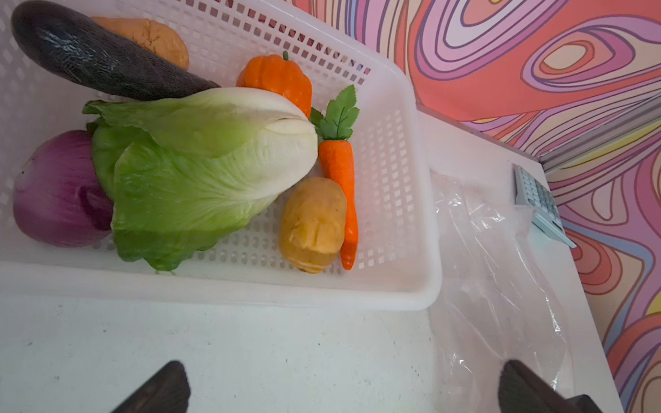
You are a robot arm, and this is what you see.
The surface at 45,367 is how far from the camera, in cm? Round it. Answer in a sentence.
The depth of the surface at 45,367 is 23 cm.
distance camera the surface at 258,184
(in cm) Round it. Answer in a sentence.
The surface at 258,184 is at a depth of 26 cm.
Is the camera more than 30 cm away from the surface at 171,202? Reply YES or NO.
NO
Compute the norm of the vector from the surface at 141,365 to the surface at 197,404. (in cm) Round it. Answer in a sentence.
The surface at 141,365 and the surface at 197,404 sit about 5 cm from each other.
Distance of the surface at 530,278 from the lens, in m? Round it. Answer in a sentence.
The camera sees the surface at 530,278 at a depth of 0.55 m.
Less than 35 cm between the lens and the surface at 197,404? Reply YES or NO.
YES
